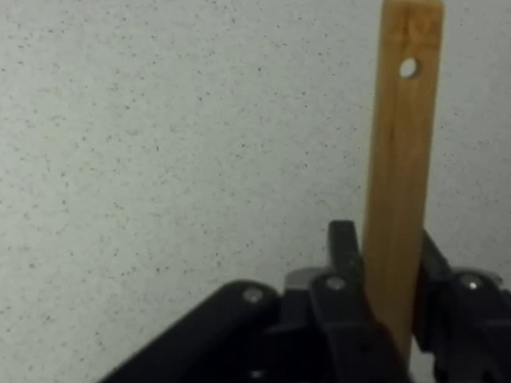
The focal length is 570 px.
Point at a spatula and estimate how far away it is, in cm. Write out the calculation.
Location: (404, 136)
Edges: (368, 175), (427, 180)
Apparent size = √((427 - 368)² + (180 - 175)²) = 59 px
True size ≈ 1.4 cm
Distance = focal length · true size / apparent size = 570 · 1.4 / 59 = 13.5 cm
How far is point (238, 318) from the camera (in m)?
0.11
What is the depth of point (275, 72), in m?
0.37
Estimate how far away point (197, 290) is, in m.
0.31
